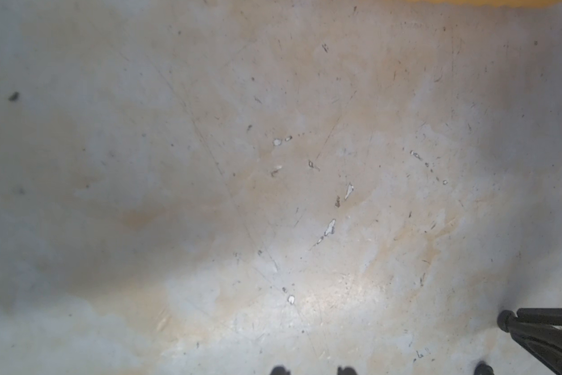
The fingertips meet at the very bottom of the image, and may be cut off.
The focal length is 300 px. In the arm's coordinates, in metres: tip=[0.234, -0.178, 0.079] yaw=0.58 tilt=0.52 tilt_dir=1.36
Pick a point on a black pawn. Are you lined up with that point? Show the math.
Black pawn: at (483, 373)
Where the gripper would land: (253, 293)
Gap right in the image ≈ 0.170 m
Gap up in the image ≈ -0.082 m
Image right, in the arm's axes = (cos(yaw), sin(yaw)) = (cos(0.58), sin(0.58)) = (0.836, 0.548)
Image up, in the arm's axes = (-sin(yaw), cos(yaw)) = (-0.548, 0.836)
Move = gap right · image right + gap up · image up = 0.170 · (0.836, 0.548) + (-0.082) · (-0.548, 0.836) = (0.187, 0.025) m
New position = tip + move = (0.234, -0.178) + (0.187, 0.025) = (0.421, -0.153) m
Length of the move = √(0.187² + 0.025²) = 0.189 m
Lined up (within 0.02 m)? 0.189 ≥ 0.02, so no
